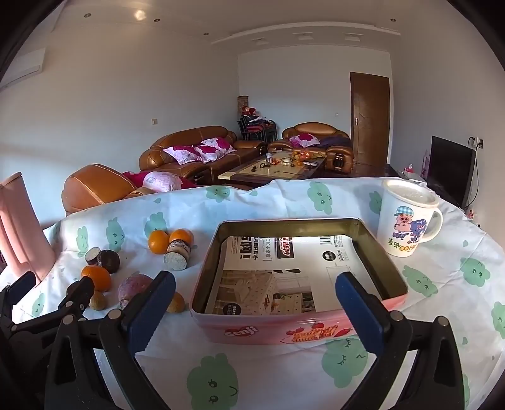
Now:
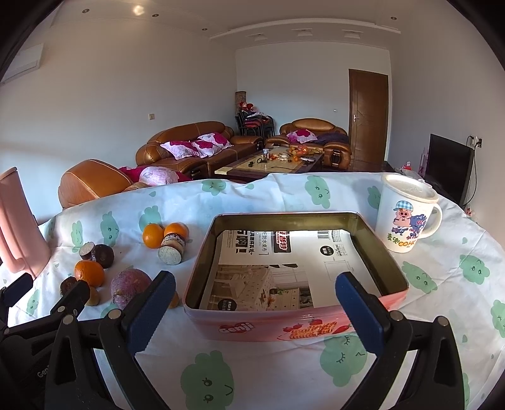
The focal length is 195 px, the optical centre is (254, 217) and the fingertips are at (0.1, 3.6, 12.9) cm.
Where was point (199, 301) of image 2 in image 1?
[205, 306]
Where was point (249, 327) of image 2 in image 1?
[253, 330]
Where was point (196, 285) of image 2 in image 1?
[201, 291]
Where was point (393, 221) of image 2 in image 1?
[393, 226]
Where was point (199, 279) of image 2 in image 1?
[205, 284]
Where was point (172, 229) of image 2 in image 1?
[178, 235]
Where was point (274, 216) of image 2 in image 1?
[277, 223]
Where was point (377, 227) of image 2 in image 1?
[378, 232]
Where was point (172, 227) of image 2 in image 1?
[177, 234]
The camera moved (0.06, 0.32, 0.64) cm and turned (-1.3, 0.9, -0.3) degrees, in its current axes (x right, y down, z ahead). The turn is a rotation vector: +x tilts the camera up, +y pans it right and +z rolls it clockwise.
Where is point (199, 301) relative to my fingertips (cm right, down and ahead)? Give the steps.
In image 1: (205, 306)
Lens distortion: too large to triangulate
Depth by eye ≈ 17.7 cm
Right of the camera ≈ -5.5 cm
Down from the camera ≈ 8.5 cm
From the fingertips = (right, down, depth) - fingertips = (-5.5, 8.5, 17.7) - (0.1, 3.6, 12.9) = (-5.6, 4.9, 4.8) cm
If I closed now, would that point be between the fingertips? no
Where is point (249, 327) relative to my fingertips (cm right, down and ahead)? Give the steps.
In image 1: (253, 330)
Lens distortion: too large to triangulate
Depth by eye ≈ 13.5 cm
Right of the camera ≈ -0.4 cm
Down from the camera ≈ 8.6 cm
From the fingertips = (right, down, depth) - fingertips = (-0.4, 8.6, 13.5) - (0.1, 3.6, 12.9) = (-0.5, 5.0, 0.6) cm
If I closed now, would that point be between the fingertips? no
